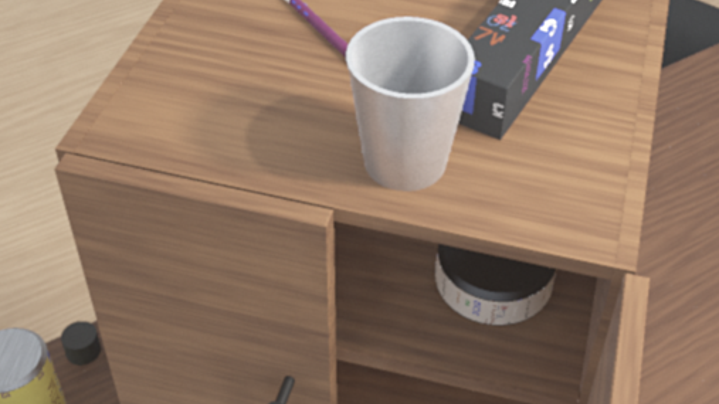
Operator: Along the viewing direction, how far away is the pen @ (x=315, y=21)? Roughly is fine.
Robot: 726 millimeters
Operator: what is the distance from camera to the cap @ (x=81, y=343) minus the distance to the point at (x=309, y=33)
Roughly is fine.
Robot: 319 millimeters
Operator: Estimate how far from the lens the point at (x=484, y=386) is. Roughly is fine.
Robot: 703 millimeters
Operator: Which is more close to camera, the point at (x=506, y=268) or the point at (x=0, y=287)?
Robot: the point at (x=506, y=268)
